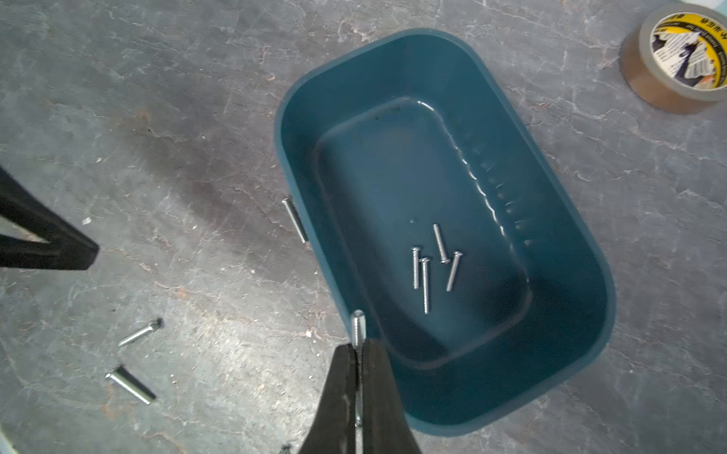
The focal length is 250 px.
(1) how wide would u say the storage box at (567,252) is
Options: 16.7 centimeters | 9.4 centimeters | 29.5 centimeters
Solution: 16.7 centimeters
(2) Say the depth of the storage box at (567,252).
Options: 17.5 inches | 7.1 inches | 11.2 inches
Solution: 7.1 inches
